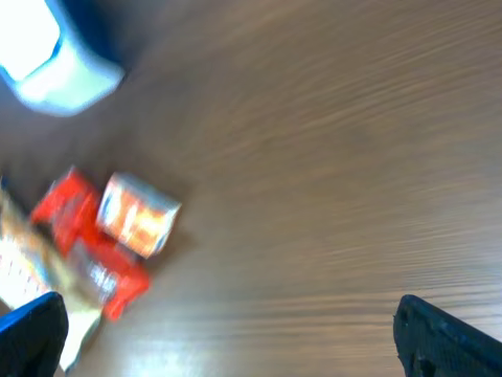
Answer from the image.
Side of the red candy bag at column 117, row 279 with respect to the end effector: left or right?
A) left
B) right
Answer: A)
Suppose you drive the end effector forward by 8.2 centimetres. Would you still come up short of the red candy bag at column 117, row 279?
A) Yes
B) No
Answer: A)
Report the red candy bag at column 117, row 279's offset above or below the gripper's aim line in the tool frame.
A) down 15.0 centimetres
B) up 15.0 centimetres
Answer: A)
